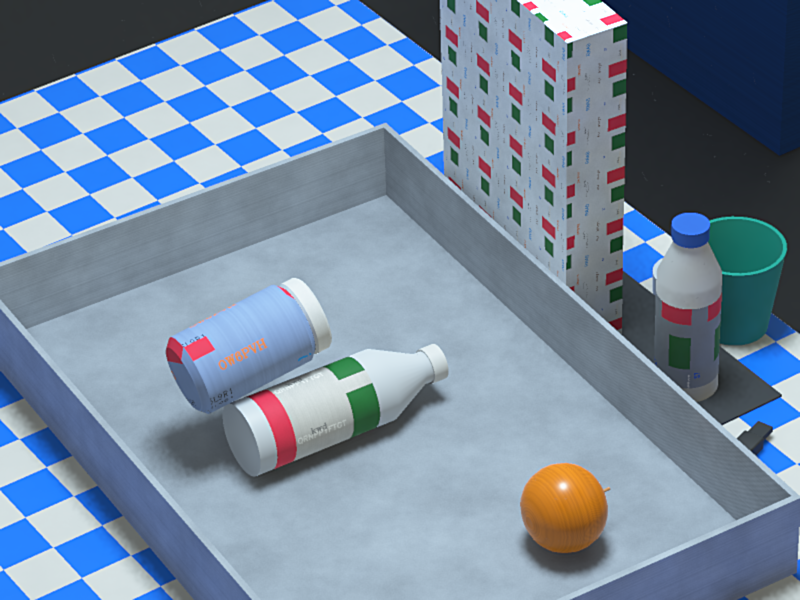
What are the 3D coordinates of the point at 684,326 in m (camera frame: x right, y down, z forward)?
(0.226, 0.021, 2.626)

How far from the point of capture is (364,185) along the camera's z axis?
2.896 metres

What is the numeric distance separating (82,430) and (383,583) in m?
0.278

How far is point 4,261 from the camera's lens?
273.0 centimetres

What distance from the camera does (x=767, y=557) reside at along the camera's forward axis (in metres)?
2.480

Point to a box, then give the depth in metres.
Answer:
(542, 131), 2.631 metres

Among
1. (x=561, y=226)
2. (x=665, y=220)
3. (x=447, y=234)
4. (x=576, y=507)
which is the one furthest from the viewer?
(x=665, y=220)

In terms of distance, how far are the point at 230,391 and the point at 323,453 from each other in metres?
0.104

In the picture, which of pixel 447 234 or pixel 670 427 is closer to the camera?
pixel 670 427

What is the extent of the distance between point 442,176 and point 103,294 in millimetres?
305

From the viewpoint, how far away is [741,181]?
13.270 ft

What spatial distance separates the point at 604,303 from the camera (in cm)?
271.7

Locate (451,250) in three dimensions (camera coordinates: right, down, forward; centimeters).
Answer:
(4.4, -4.3, 283.8)

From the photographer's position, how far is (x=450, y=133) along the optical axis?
278.7 cm

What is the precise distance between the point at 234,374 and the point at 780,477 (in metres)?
0.437

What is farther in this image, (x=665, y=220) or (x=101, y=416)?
(x=665, y=220)

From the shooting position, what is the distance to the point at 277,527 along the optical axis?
8.407 feet

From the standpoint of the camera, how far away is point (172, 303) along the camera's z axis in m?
2.797
